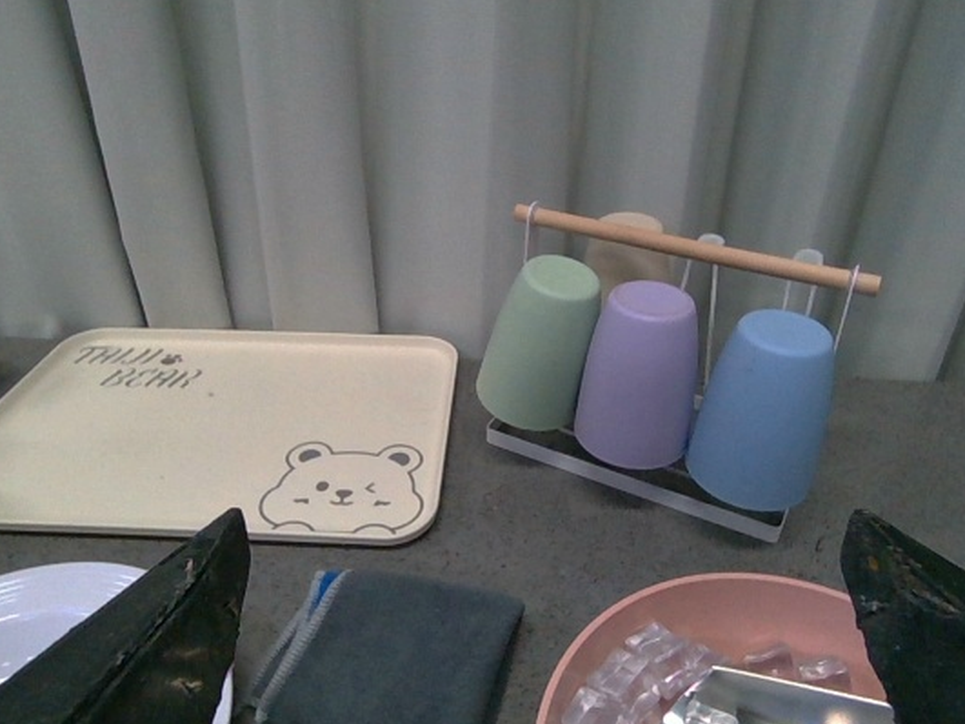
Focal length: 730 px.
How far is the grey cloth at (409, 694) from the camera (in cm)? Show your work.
Physical span ~ 12.5 cm
Endpoints: (266, 667), (493, 711)
Span in the image = sqrt((493 - 266)**2 + (711 - 667)**2) = 231 px
Depth = focal length * physical span / span in the image = 730 * 12.5 / 231 = 39.5 cm
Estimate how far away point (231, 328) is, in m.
0.721
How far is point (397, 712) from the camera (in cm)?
36.2
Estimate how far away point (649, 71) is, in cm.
56.5
